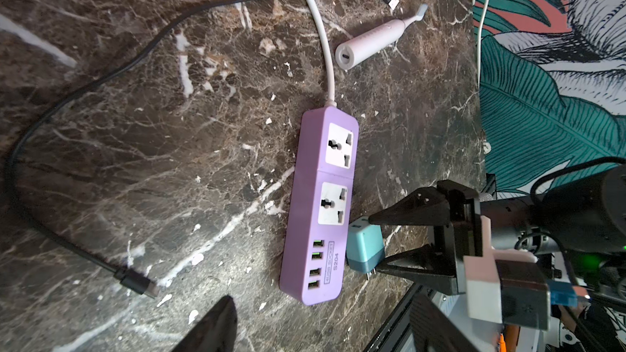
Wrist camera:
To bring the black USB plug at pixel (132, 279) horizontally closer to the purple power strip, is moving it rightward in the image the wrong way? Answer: No
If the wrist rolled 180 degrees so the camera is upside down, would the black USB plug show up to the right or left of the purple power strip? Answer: Right
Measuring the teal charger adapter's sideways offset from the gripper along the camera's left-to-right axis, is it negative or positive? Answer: Positive
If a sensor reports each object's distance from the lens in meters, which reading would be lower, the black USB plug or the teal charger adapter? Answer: The black USB plug
